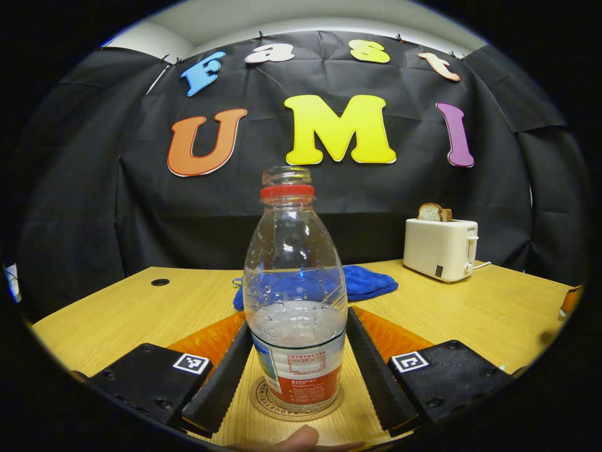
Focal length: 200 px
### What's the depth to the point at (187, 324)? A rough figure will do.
24 cm from the camera.

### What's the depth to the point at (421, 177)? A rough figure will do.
51 cm from the camera.

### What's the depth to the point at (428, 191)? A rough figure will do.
52 cm from the camera.

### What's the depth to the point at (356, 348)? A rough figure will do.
10 cm from the camera.

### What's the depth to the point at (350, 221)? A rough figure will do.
54 cm from the camera.

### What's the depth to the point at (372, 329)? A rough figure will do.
10 cm from the camera.

